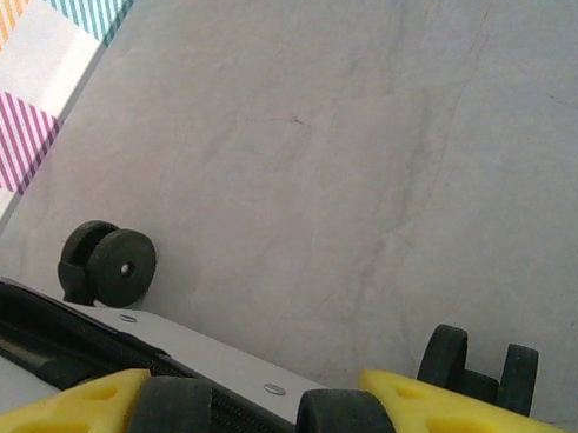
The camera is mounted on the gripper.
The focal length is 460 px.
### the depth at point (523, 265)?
Around 10.0 inches

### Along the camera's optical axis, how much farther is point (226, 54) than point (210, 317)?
Around 2.1 inches

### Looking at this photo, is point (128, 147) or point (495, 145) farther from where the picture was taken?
Point (128, 147)

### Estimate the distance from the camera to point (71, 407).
Around 2.7 inches

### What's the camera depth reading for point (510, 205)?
Around 10.4 inches

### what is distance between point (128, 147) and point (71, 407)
Around 13.9 inches

